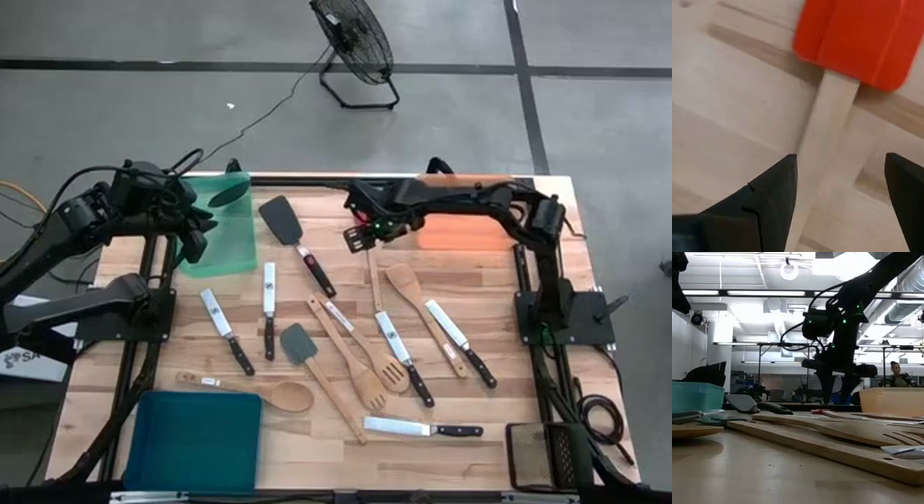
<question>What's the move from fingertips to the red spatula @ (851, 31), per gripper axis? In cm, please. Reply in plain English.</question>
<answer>To get to the red spatula @ (851, 31): 0.4 centimetres to the right, 5.7 centimetres up and 3.0 centimetres forward.</answer>
